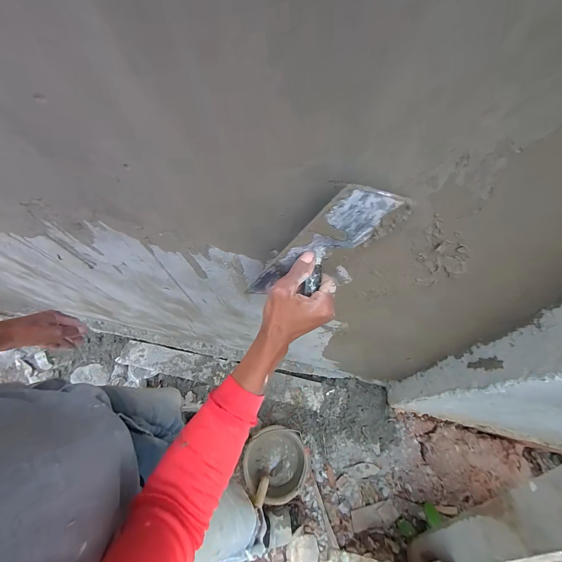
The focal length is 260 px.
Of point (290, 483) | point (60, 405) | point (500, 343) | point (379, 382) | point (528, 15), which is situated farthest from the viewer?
point (379, 382)

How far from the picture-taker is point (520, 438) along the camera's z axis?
1.016m

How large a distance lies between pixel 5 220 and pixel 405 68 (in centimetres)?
77.1

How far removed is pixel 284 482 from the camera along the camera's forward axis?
3.372ft

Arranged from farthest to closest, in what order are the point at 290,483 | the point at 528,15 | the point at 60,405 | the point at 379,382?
the point at 379,382, the point at 290,483, the point at 60,405, the point at 528,15

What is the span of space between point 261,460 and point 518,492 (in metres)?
0.862

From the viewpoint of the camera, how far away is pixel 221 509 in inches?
21.34

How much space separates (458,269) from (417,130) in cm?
21.1

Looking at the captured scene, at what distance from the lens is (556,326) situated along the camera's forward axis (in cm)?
35.9

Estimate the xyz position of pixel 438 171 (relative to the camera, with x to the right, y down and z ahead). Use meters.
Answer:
(0.148, -0.103, 0.242)

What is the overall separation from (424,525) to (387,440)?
281 mm

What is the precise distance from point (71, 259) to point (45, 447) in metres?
0.545

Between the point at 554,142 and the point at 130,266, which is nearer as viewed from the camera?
the point at 554,142

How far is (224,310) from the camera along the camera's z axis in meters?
0.723

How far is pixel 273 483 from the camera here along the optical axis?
103.3 cm

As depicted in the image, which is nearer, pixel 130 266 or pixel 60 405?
pixel 60 405

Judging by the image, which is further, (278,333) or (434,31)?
(278,333)

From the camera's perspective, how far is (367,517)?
1.012m

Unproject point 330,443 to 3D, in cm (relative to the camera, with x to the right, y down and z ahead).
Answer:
(21.9, 72.0, 114.1)

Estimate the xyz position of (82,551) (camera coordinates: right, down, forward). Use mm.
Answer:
(-168, 229, 218)

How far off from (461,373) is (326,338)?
1.050ft

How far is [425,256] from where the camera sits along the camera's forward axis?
1.129 feet

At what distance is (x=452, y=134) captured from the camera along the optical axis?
216mm
